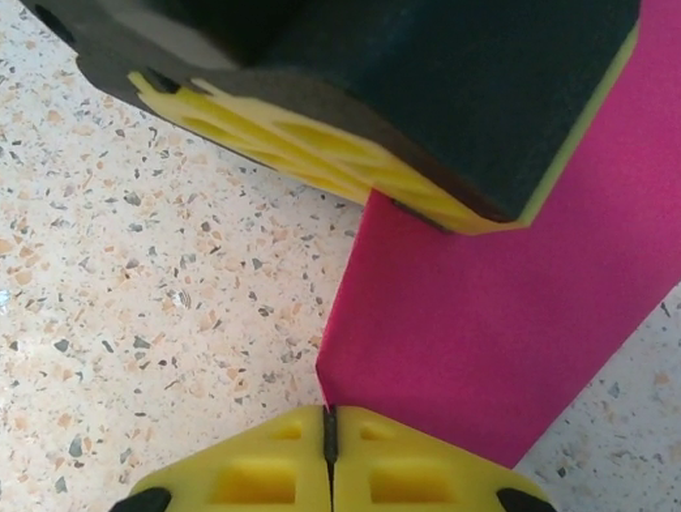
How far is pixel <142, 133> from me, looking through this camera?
Estimated at 138 mm.
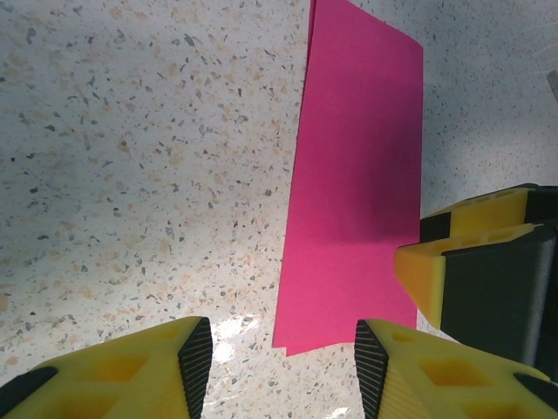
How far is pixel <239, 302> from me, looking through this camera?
Estimated at 160 mm.
